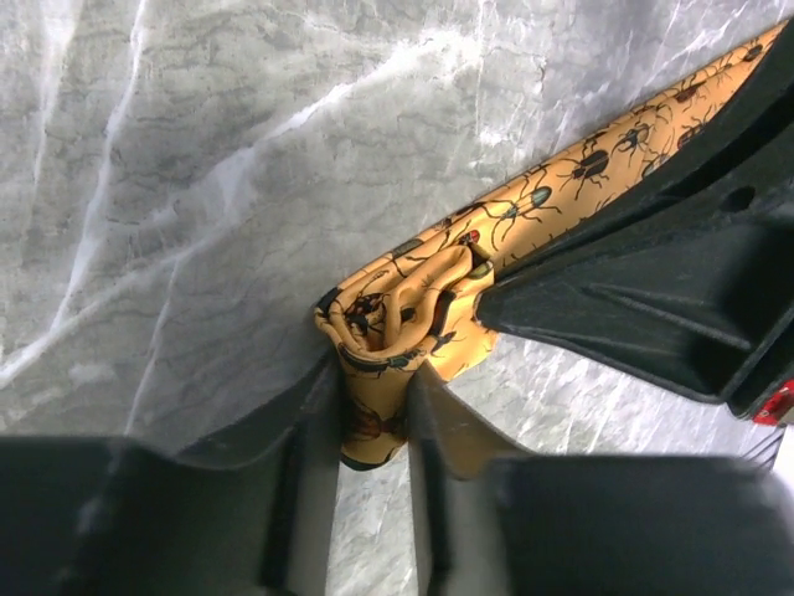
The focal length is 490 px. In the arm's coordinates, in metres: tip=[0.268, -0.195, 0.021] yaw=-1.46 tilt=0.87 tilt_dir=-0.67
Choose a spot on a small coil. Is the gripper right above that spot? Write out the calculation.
Small coil: at (403, 304)
Where the gripper would land: (354, 347)
Error right in the picture ≈ 0.009 m
Error up in the picture ≈ 0.016 m
Picture right, in the arm's axes = (cos(yaw), sin(yaw)) = (cos(-1.46), sin(-1.46)) = (0.111, -0.994)
Picture up, in the arm's axes = (-sin(yaw), cos(yaw)) = (0.994, 0.111)
Move = error right × picture right + error up × picture up = 0.009 × (0.111, -0.994) + 0.016 × (0.994, 0.111) = (0.017, -0.007) m
Goal = tip + move = (0.268, -0.195) + (0.017, -0.007) = (0.285, -0.202) m
Length of the move = √(0.017² + (-0.007)²) = 0.018 m
Lined up (within 0.02 m)? 0.018 < 0.02, so yes
